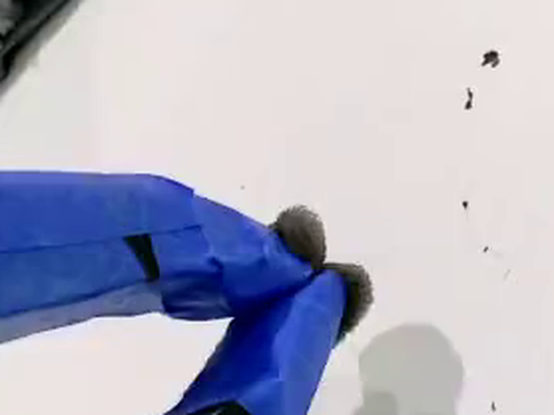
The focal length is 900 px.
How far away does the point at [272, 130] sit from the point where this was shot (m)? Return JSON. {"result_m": 0.197}
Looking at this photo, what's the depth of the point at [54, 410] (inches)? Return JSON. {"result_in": 8.5}
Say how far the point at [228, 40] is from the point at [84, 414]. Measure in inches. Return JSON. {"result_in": 3.6}
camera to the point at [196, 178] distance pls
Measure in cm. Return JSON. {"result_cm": 21.0}
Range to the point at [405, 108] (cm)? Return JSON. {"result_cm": 17.2}
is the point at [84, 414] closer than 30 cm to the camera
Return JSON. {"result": true}
